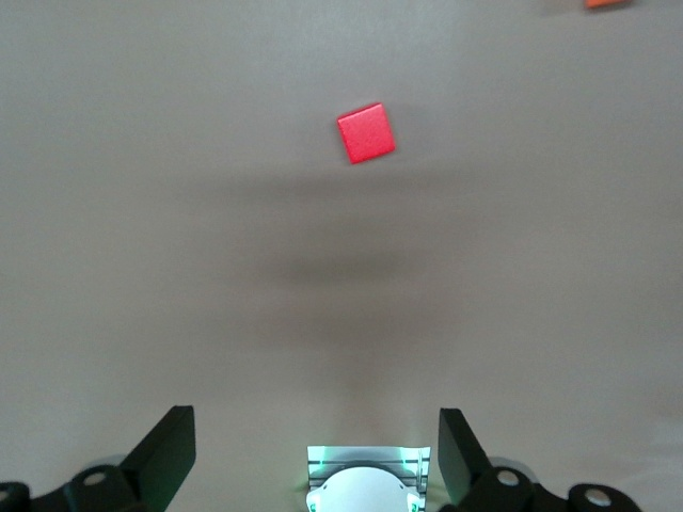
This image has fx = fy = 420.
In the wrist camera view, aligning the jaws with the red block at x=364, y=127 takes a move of 30 mm to the right and 175 mm up.
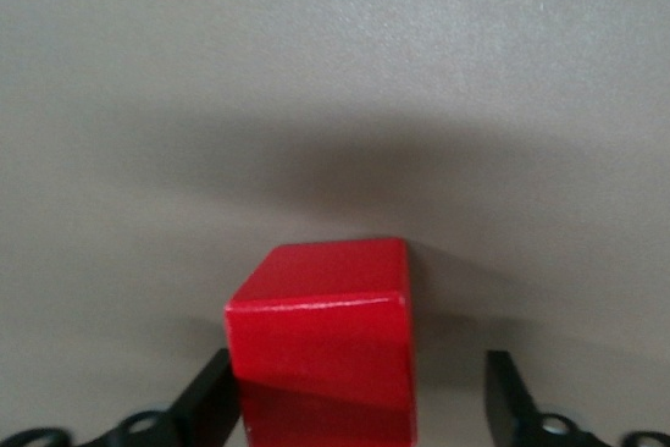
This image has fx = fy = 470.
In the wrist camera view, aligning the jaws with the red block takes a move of 10 mm to the left and 29 mm up.
